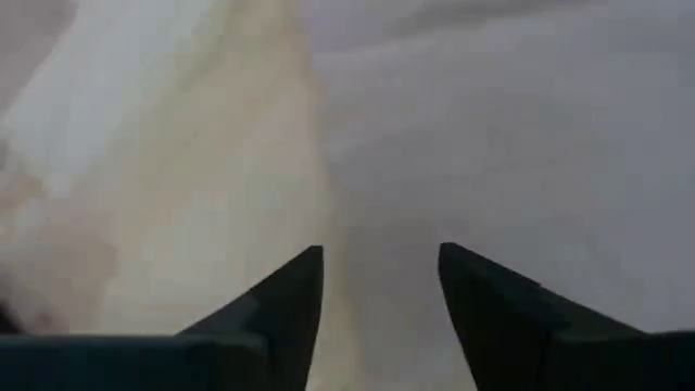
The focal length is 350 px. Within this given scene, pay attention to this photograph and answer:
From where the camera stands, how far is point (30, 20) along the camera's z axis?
148mm

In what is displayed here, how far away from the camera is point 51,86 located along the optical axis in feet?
0.490

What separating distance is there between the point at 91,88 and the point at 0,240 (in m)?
0.086

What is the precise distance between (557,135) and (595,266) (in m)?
0.046

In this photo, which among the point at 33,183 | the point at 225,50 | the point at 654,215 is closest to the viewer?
the point at 654,215

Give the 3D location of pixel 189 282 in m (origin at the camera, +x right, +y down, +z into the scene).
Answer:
(-0.067, 0.035, 0.145)

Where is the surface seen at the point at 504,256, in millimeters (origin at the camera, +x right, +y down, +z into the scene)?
(54, 20, 122)

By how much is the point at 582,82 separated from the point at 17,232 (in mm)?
238

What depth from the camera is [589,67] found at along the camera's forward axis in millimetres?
113

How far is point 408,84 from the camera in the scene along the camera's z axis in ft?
0.405

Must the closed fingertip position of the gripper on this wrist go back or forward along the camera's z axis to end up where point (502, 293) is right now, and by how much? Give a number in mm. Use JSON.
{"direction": "back", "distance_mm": 38}

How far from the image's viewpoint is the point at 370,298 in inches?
5.19

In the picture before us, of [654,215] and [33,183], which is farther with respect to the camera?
[33,183]

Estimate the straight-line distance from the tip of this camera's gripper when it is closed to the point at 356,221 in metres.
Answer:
0.025

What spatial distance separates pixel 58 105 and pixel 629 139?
220mm

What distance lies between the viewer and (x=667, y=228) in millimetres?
112

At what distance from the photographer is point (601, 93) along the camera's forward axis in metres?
0.113

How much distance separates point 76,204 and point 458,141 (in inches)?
6.37

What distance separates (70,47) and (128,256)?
0.301 feet

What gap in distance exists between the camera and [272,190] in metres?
0.135

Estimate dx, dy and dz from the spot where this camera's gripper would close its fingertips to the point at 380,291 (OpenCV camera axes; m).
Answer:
(0.001, 0.016, 0.021)

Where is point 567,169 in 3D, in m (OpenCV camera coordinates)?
(0.072, -0.010, 0.116)

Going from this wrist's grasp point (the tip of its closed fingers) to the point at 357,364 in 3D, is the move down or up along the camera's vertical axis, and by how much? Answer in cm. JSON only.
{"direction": "down", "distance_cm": 4.5}

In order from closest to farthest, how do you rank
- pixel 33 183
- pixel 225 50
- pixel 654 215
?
pixel 654 215, pixel 225 50, pixel 33 183

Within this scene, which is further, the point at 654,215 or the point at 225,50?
the point at 225,50

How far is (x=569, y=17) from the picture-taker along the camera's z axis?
113mm
